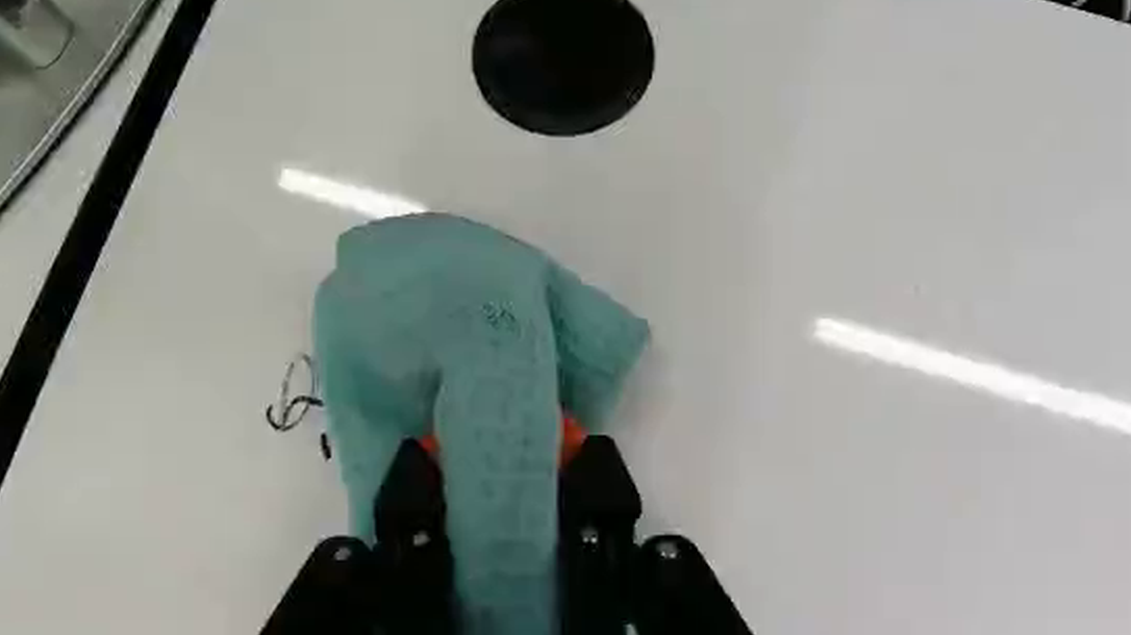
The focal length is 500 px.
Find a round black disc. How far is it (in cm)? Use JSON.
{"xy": [561, 48], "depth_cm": 24.7}
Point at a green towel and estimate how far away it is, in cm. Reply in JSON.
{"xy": [423, 365], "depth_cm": 14.4}
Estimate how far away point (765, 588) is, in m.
0.20
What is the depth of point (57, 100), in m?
0.30
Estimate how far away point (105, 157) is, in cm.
30.2
